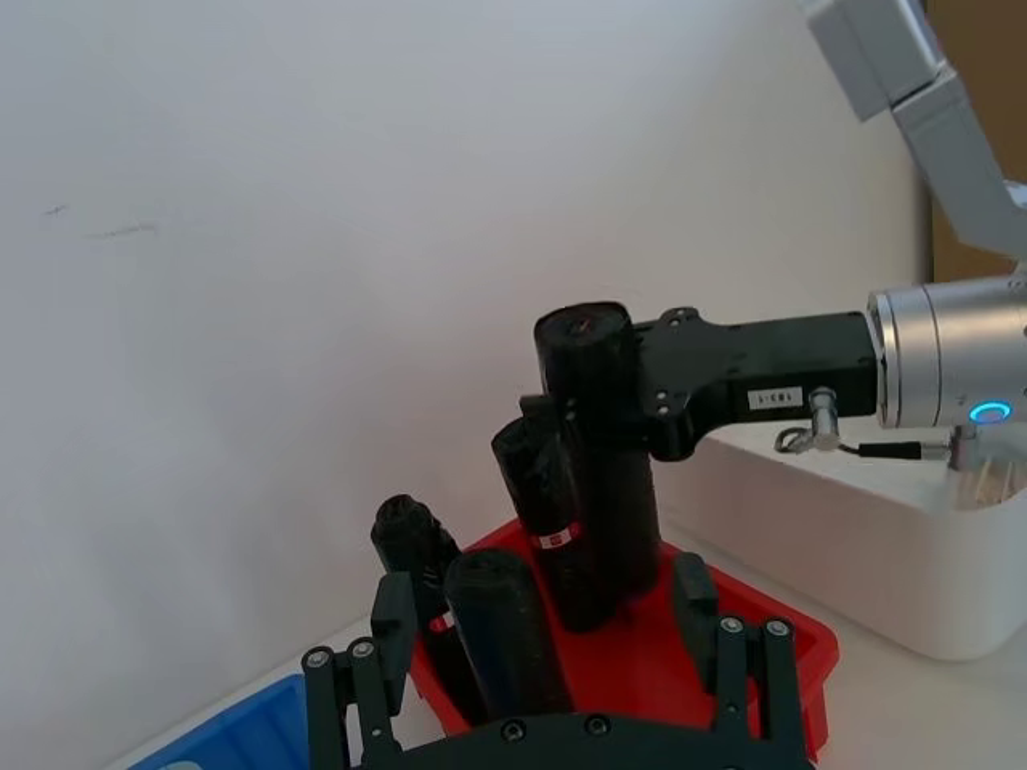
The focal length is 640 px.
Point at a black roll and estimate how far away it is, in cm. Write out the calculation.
Location: (501, 640)
Opposite edges: (464, 647), (546, 623)
Apparent span = sqrt((546 - 464)^2 + (647 - 623)^2) = 85 px
Real span: about 3.8 cm
Distance from the camera = focal length * real span / apparent span = 640 * 3.8 / 85 = 28.6 cm
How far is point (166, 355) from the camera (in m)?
0.434
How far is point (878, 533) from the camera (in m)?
0.336
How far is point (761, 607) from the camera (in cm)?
34.0
